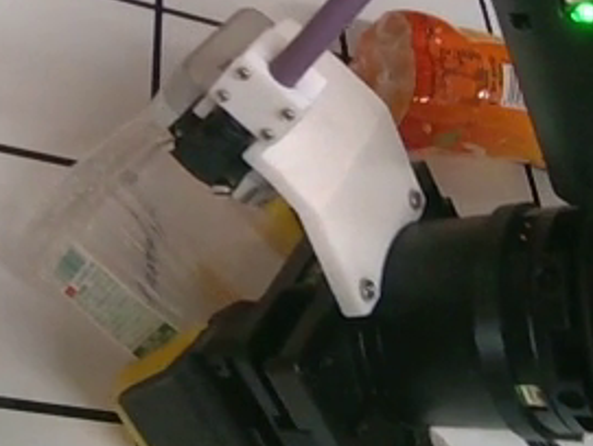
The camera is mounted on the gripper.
Tell me how far it is between the point at <259, 241> and the orange bottle at <440, 75>. -> 10.6 centimetres.
I'm trying to tell which is farther from the camera, the point at <489, 165> or the orange bottle at <440, 75>. -> The point at <489, 165>.
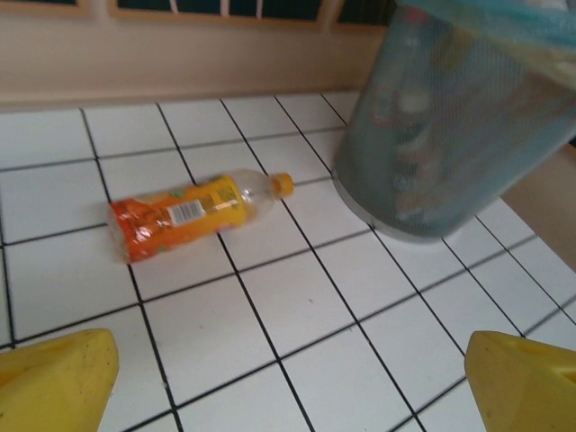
Tell me how far it is between the small white printed panel at <186, 212> and the point at <516, 288>. -> 44.7 centimetres.
I'm trying to tell which is farther from the camera, the point at <226, 407> or the point at <513, 375>. -> The point at <226, 407>.
